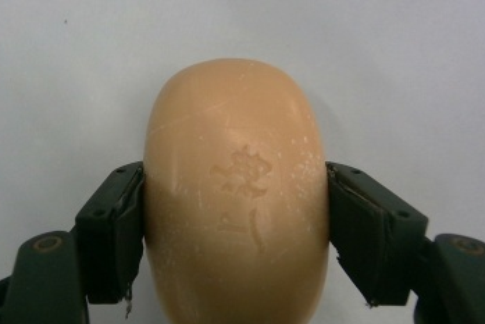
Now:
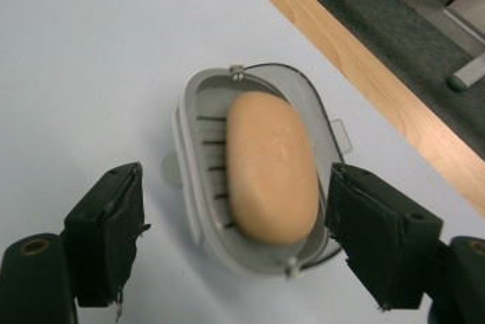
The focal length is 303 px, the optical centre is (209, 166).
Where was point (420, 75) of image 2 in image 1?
out of view
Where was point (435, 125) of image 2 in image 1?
out of view
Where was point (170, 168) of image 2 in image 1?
out of view
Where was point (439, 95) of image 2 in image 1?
out of view
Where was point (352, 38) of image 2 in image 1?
out of view
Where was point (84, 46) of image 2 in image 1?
out of view
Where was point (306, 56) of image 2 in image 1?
out of view
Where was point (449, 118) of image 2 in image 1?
out of view
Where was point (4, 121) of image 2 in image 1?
out of view
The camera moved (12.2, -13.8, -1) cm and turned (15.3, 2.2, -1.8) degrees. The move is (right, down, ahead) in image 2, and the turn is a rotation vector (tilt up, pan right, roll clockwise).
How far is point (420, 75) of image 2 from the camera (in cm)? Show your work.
In image 1: out of view, so can't triangulate
Depth ≈ 116.0 cm
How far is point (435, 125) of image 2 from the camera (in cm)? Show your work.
In image 1: out of view, so can't triangulate
Depth ≈ 26.6 cm
